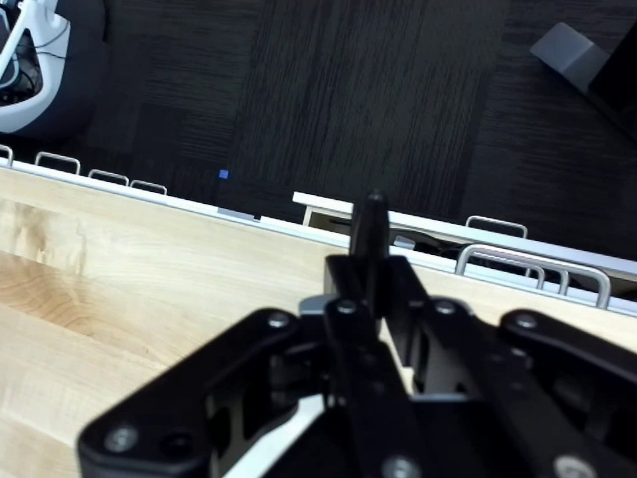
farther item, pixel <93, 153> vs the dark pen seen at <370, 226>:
pixel <93, 153>
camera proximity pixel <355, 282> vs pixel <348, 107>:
pixel <355, 282>
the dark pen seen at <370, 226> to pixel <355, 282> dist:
0.02 meters
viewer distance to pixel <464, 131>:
1.17 meters
